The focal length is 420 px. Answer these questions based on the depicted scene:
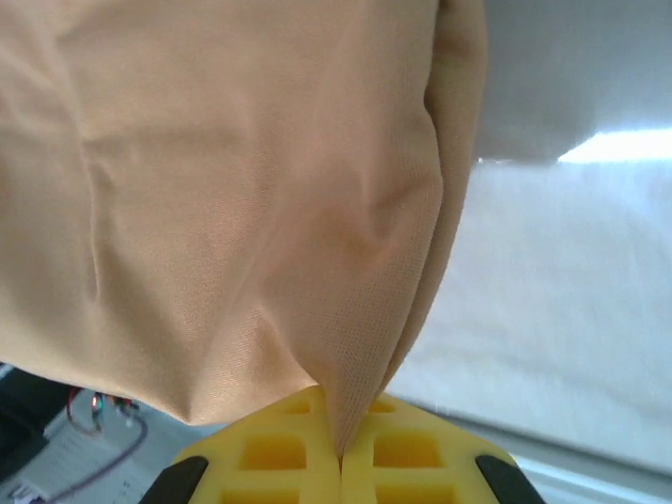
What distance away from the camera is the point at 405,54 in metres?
0.084

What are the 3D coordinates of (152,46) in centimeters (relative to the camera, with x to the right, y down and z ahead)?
(-5.5, -6.1, 12.3)

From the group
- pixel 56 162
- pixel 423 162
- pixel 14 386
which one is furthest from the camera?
pixel 14 386

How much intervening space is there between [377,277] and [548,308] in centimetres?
8.5

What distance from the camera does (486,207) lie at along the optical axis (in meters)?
0.120

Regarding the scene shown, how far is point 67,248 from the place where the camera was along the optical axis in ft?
0.537

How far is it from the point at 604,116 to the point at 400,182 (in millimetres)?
51

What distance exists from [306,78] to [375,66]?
0.027m

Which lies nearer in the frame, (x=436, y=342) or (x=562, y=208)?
(x=562, y=208)

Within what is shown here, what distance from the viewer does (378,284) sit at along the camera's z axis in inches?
2.92

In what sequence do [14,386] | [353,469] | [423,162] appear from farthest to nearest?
1. [14,386]
2. [423,162]
3. [353,469]

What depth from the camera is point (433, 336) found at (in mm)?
167

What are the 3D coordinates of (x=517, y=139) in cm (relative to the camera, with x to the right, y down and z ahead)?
(4.5, -2.8, 10.4)

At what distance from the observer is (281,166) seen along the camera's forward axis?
118 millimetres

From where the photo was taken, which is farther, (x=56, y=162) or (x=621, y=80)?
(x=56, y=162)

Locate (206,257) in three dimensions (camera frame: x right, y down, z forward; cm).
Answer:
(-4.2, 0.2, 13.7)

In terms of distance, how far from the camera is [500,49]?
0.093 m

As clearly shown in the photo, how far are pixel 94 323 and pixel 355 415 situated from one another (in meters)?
0.124

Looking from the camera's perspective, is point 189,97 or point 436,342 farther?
point 436,342

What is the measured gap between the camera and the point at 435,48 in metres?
0.087

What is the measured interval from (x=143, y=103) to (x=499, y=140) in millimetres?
110

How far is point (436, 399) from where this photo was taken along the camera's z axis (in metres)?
0.196

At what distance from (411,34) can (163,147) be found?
91mm
